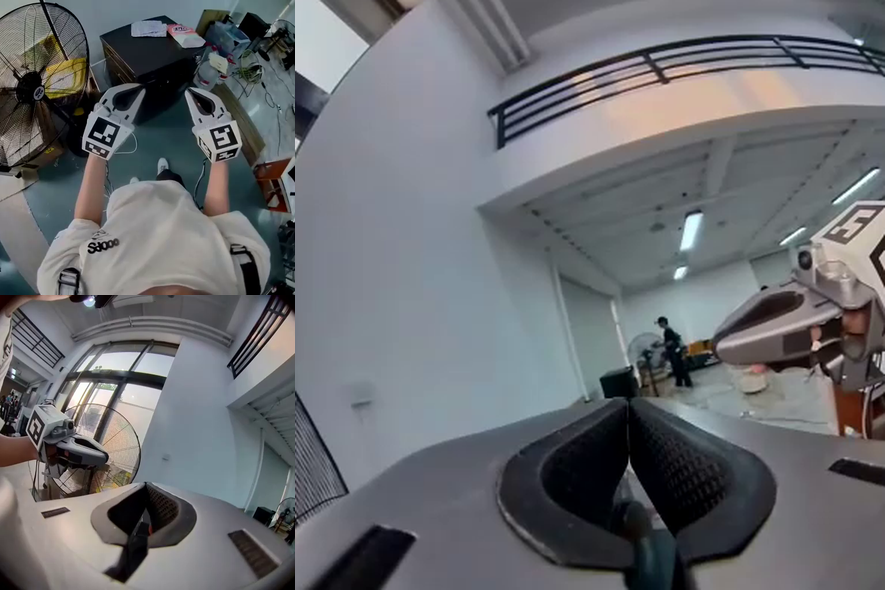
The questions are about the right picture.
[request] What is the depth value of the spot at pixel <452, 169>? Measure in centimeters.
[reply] Roughly 140.4 centimeters.
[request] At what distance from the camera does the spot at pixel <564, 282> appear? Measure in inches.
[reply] Close to 130.9 inches.
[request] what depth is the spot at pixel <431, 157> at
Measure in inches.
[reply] Depth: 47.9 inches.
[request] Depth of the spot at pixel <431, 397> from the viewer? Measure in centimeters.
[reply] The camera is 91.6 centimeters from the spot at pixel <431, 397>.
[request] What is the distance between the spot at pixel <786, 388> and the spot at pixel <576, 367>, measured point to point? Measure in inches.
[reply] ~117.5 inches
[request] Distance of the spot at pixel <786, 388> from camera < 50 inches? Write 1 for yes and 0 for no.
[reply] 0
